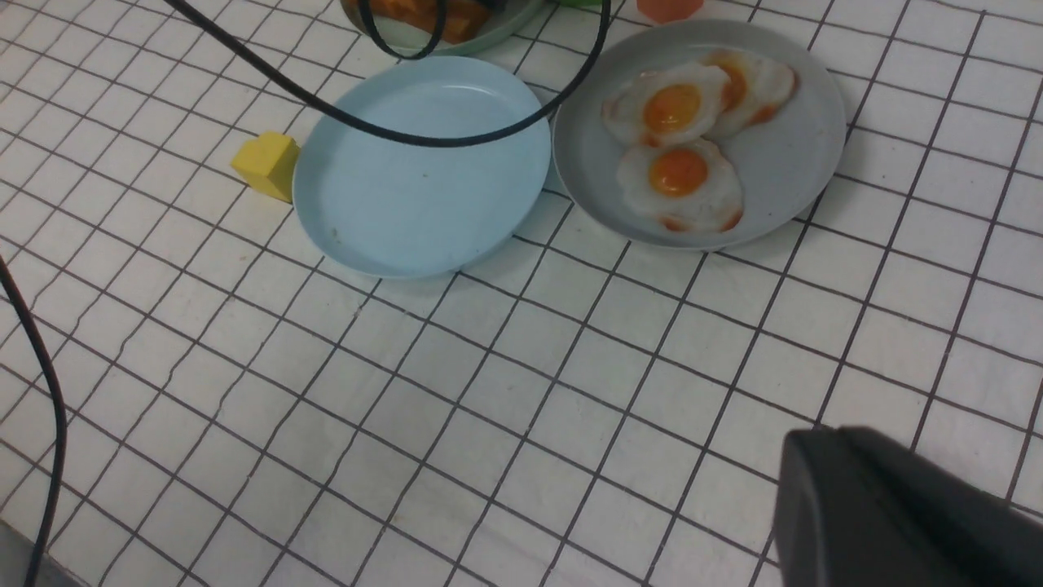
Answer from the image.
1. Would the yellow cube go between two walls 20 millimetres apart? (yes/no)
no
